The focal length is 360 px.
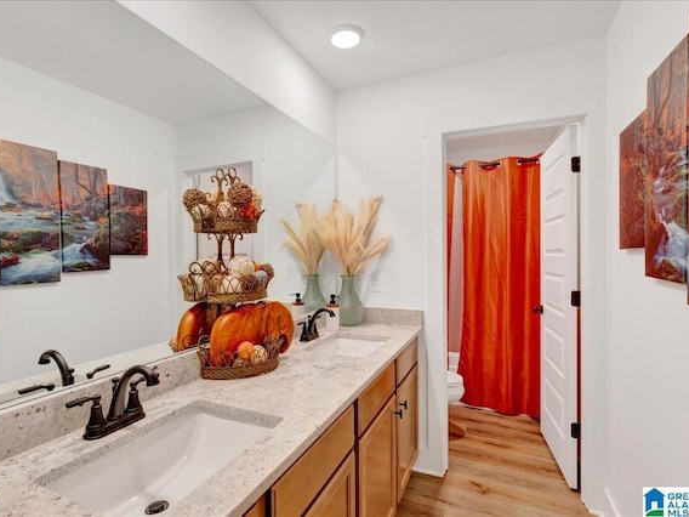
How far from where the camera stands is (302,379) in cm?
132

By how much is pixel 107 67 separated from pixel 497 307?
3051 millimetres

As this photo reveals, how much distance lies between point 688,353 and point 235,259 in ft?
4.94

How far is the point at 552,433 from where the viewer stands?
7.72ft

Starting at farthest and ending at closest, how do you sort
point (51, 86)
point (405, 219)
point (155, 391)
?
1. point (405, 219)
2. point (155, 391)
3. point (51, 86)

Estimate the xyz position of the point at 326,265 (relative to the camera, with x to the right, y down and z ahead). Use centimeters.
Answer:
(-12, 4, 240)

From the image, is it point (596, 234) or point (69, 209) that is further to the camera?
point (596, 234)

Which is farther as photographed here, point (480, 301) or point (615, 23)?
point (480, 301)

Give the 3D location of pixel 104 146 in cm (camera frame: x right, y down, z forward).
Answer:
(-69, -32, 101)

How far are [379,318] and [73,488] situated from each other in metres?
1.75

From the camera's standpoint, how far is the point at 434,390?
222 cm

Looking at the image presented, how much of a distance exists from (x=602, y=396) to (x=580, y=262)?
0.69m

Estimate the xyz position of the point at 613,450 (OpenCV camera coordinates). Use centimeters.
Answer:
(129, 93, 179)

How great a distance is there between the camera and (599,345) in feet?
6.21

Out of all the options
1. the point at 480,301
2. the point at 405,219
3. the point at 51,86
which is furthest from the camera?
the point at 480,301

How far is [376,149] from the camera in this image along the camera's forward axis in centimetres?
234

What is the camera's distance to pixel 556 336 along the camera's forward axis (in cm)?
230

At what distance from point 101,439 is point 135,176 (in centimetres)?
75

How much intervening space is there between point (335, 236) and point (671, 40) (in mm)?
1596

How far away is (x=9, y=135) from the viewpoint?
0.79 metres

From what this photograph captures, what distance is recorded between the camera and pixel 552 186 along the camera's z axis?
2371mm

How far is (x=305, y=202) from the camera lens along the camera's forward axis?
220cm

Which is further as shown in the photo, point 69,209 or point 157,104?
point 157,104
